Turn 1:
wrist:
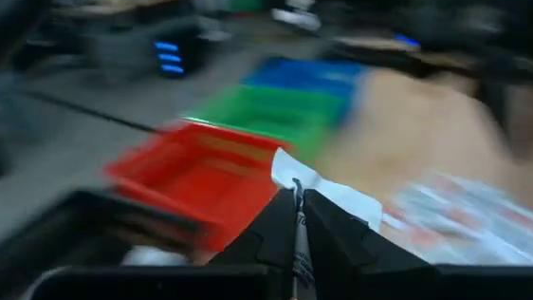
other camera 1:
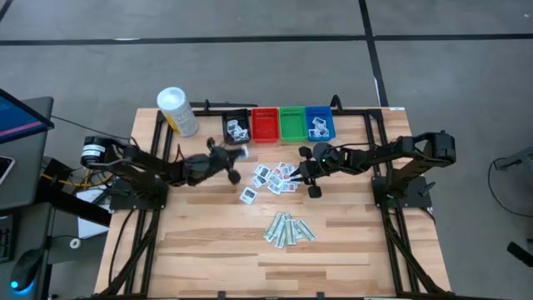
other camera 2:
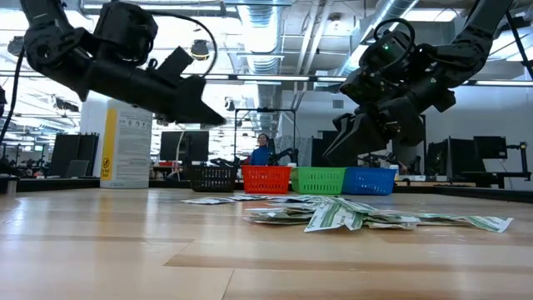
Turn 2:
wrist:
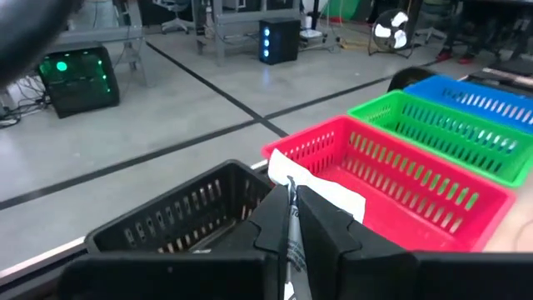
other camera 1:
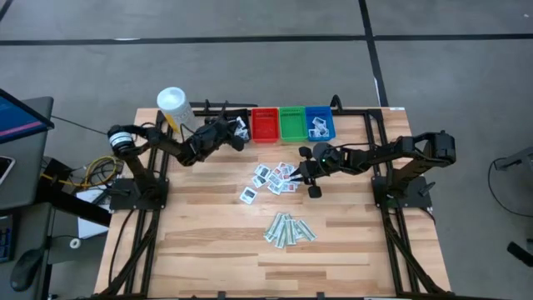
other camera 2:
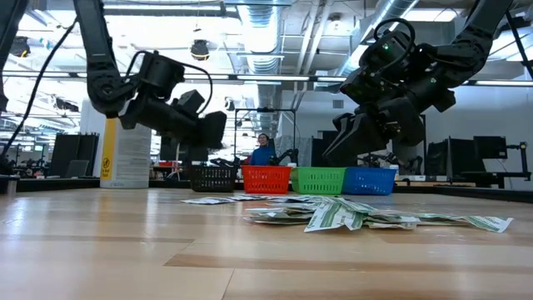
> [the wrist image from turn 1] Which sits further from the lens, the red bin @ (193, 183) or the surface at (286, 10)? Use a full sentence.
Seen from the camera, of the surface at (286, 10) and the red bin @ (193, 183) the further one is the surface at (286, 10).
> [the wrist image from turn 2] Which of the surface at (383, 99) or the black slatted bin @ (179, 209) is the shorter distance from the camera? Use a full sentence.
The surface at (383, 99) and the black slatted bin @ (179, 209) differ in depth, and the closer of them is the black slatted bin @ (179, 209).
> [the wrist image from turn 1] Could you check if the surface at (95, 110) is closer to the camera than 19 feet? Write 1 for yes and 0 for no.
1
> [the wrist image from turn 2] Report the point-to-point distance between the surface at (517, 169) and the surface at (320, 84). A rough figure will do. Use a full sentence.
A string stretched from the surface at (517, 169) to the surface at (320, 84) would measure 9 feet.
